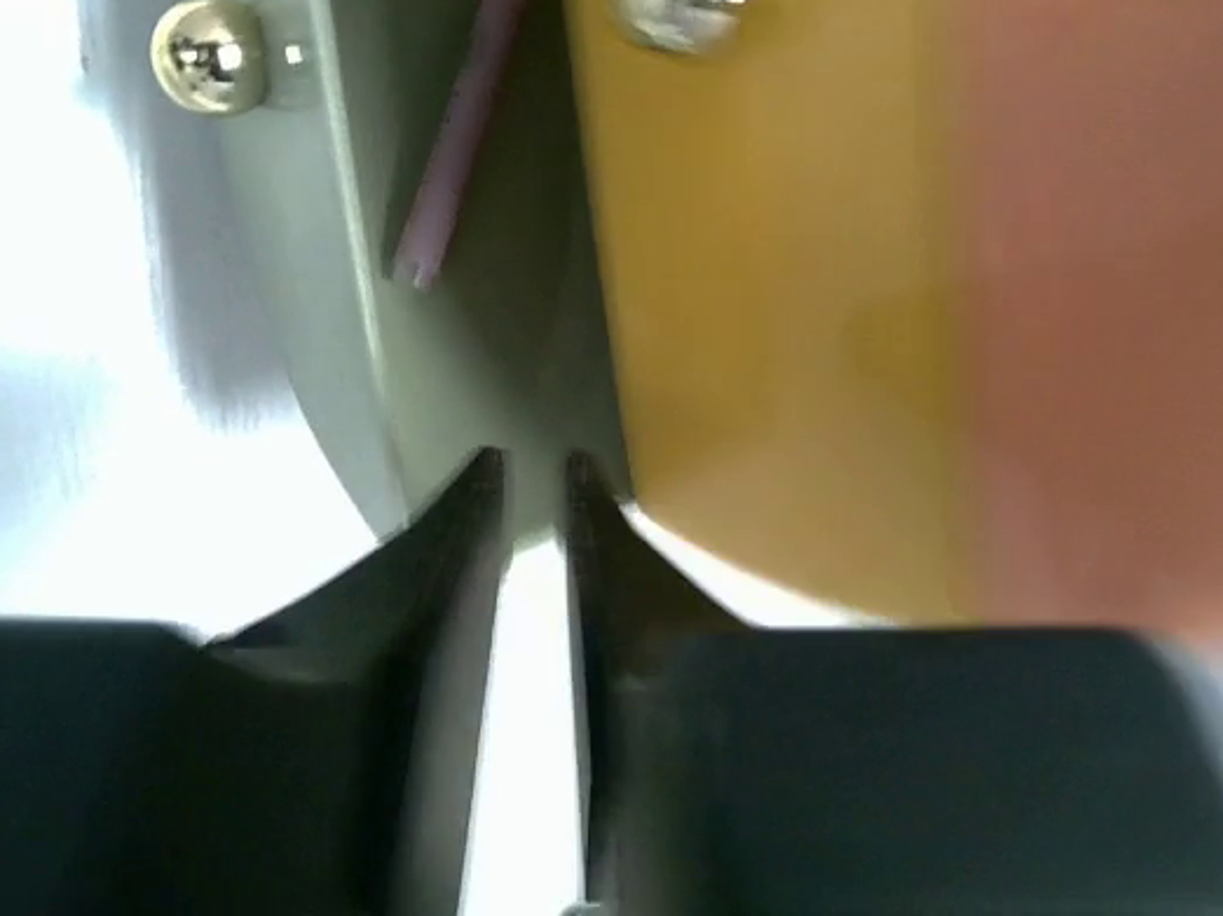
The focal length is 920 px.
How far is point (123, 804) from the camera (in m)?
0.03
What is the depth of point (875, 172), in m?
0.13
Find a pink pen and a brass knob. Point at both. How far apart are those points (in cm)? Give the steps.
Pink pen: at (422, 261), depth ≈ 18.5 cm
Brass knob: at (209, 38), depth ≈ 17.3 cm
Difference across the image ≈ 5.6 cm
Depth difference = 18.5 - 17.3 = 1.2 cm
Total distance = sqrt(difference across the image^2 + depth difference^2) = sqrt(5.6^2 + 1.2^2) = 5.7 cm
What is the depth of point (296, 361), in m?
0.21
